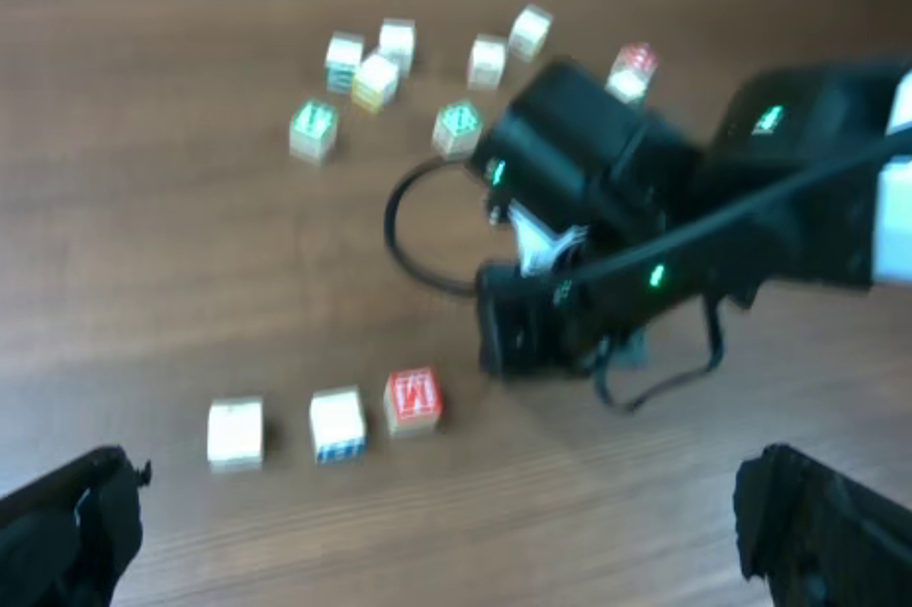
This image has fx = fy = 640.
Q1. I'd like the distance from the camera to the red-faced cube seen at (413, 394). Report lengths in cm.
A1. 41.1 centimeters

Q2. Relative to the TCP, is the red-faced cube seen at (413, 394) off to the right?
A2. No

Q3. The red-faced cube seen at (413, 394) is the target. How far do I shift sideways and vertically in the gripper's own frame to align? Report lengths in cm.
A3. Left by 2.2 centimeters, then down by 18.9 centimeters

